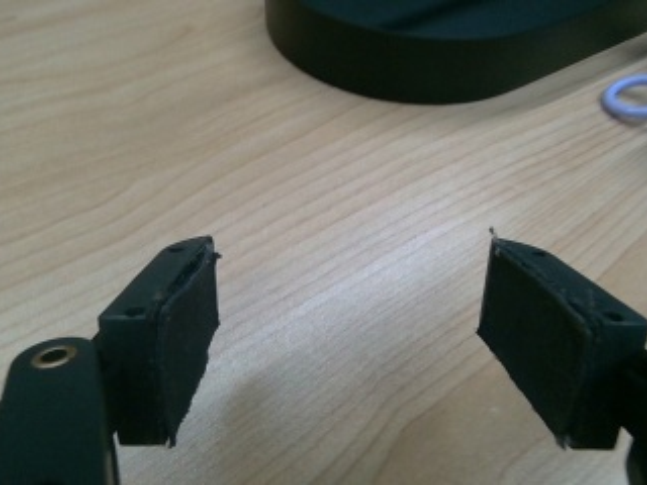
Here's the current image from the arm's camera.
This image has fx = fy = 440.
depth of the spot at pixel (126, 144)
Estimated at 17.2cm.
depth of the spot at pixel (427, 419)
Estimated at 11.5cm.
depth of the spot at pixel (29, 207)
Estimated at 15.1cm.
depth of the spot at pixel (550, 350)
Estimated at 7.7cm.
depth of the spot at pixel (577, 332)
Estimated at 7.0cm.
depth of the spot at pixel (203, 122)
Estimated at 18.1cm.
